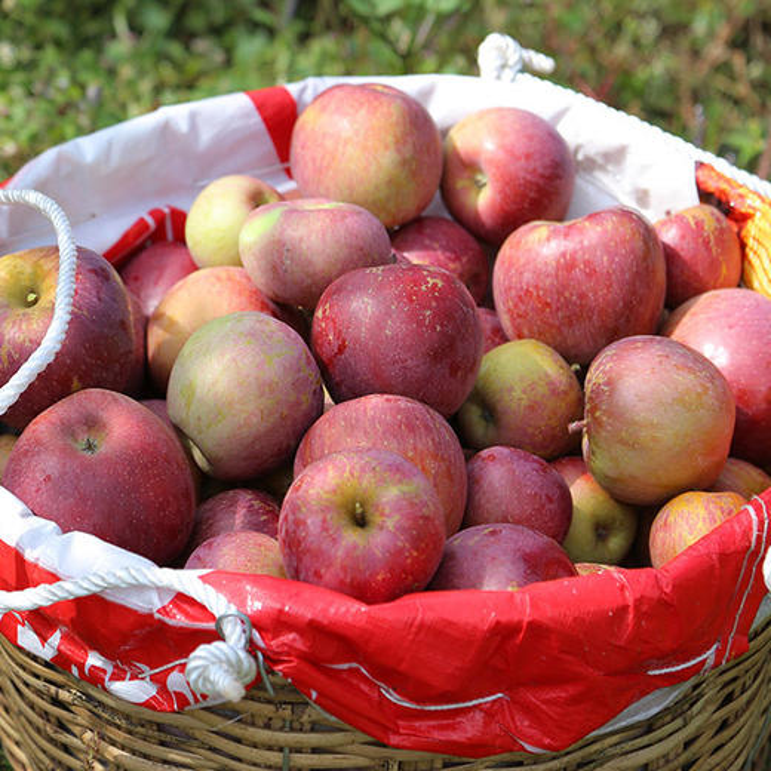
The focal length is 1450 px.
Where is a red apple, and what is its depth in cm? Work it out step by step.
Location: (581, 282)
Edge pixels: (494, 298), (664, 266)
Size in pixels = sqrt((664 - 494)^2 + (298 - 266)^2) = 173 px
Actual size: about 8.3 cm
Distance = focal length * actual size / size in pixels = 1450 * 8.3 / 173 = 69.6 cm
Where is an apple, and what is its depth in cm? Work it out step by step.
Location: (656, 420)
Edge pixels: (651, 335), (659, 503)
Size in pixels = sqrt((659 - 651)^2 + (503 - 335)^2) = 168 px
Actual size: about 7.2 cm
Distance = focal length * actual size / size in pixels = 1450 * 7.2 / 168 = 62.1 cm
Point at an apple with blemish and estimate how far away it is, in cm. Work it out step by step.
Location: (398, 335)
Edge pixels: (313, 321), (481, 349)
Size in pixels = sqrt((481 - 313)^2 + (349 - 321)^2) = 170 px
Actual size: about 7.3 cm
Distance = focal length * actual size / size in pixels = 1450 * 7.3 / 170 = 62.3 cm
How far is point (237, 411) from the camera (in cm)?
61.2
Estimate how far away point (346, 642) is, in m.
0.498
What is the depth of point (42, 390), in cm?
62.0
